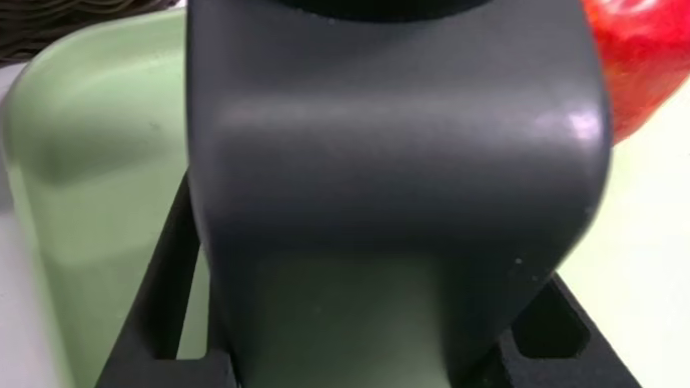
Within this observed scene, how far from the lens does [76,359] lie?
13.8 cm

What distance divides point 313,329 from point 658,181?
0.525 ft

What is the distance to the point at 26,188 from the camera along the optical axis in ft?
0.485

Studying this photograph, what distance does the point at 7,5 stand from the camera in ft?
0.487

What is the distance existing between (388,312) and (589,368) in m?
0.029

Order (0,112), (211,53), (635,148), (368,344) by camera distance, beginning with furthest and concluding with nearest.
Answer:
(635,148) → (0,112) → (368,344) → (211,53)

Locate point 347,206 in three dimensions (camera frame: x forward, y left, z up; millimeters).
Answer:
(54, 0, -1)

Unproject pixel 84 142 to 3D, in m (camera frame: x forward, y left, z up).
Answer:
(0.165, 0.069, 0.014)

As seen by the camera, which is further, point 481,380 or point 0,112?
point 0,112

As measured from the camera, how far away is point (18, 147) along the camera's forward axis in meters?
0.153

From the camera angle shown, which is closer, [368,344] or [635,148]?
[368,344]

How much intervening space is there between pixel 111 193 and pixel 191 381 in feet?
0.313

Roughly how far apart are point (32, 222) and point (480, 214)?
0.122 m

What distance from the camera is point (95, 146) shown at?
0.541 ft

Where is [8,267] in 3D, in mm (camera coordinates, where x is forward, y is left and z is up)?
(146, 80, -18)

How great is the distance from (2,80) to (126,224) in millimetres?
60

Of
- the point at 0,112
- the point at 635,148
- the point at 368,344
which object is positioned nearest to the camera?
the point at 368,344

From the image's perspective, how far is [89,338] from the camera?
14.2 centimetres

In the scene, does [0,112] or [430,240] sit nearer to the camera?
[430,240]

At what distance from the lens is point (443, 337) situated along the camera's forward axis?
7.7 cm

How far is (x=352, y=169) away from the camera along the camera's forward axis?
0.174 ft

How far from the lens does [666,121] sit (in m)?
0.213
